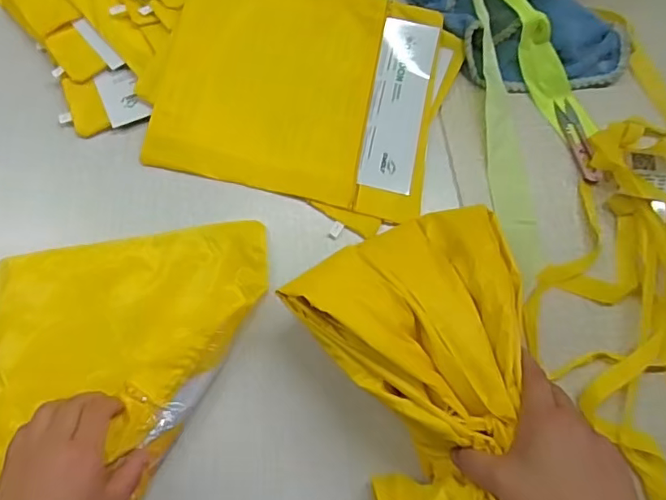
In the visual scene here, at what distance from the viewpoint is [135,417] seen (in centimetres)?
45.0

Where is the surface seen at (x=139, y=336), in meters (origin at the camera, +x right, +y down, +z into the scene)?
(-0.183, 0.079, 0.497)

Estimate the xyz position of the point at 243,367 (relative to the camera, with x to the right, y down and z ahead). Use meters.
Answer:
(-0.086, 0.105, 0.505)

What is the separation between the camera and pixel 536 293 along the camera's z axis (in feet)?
1.809

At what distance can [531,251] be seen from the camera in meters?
0.566

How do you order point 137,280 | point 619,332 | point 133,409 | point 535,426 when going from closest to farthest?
point 535,426, point 133,409, point 137,280, point 619,332

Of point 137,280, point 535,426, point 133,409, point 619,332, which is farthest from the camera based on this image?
point 619,332

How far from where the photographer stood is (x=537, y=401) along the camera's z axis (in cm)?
42.6

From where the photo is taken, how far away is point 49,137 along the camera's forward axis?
21.02 inches

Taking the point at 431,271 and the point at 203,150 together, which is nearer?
the point at 431,271

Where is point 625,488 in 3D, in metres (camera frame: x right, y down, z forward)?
(0.188, 0.150, 0.390)

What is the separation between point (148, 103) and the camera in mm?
543

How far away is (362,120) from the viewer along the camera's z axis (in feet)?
1.884

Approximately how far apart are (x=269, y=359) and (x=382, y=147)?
249 mm

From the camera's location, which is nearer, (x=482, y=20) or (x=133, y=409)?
(x=133, y=409)

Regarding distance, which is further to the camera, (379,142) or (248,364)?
(379,142)

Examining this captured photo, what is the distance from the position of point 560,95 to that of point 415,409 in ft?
1.337

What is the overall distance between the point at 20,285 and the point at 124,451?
18.4cm

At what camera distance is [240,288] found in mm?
517

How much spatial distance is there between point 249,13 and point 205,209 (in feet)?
0.771

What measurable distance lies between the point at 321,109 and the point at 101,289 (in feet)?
0.974

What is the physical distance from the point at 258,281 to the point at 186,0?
325 mm

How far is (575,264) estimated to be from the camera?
55.8 centimetres
